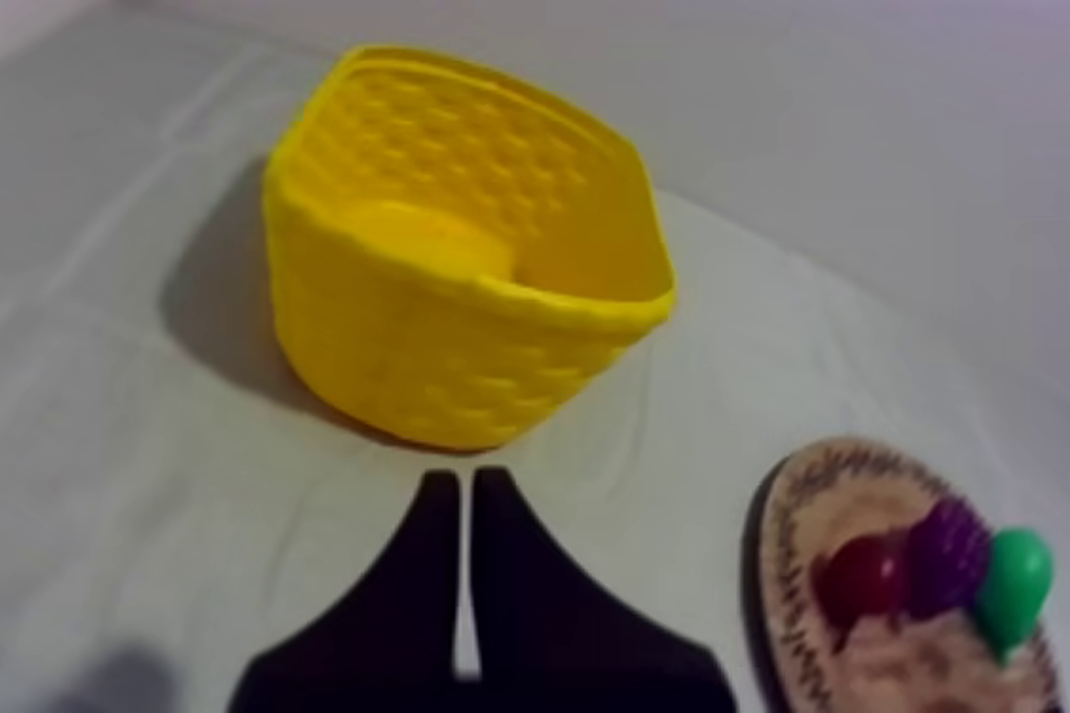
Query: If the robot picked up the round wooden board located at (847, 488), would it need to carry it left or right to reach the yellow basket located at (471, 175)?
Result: left
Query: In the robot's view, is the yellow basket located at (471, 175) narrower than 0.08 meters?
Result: no
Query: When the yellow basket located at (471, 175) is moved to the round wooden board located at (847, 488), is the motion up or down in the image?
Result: down
